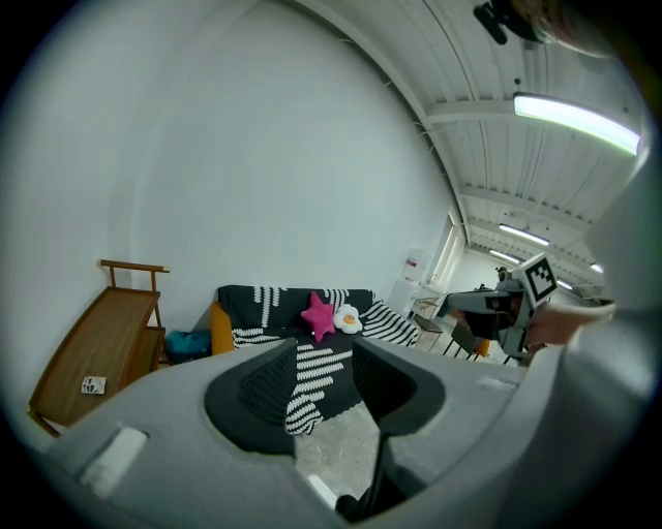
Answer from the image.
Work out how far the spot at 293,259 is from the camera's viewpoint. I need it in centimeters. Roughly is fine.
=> 110 centimeters.
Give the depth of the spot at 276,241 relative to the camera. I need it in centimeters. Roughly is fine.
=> 99 centimeters.
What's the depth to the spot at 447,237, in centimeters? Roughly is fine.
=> 374 centimeters.
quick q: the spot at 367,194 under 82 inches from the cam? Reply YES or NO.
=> YES.
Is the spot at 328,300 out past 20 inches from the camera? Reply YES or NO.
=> YES.
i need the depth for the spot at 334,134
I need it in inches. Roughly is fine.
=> 37 inches.
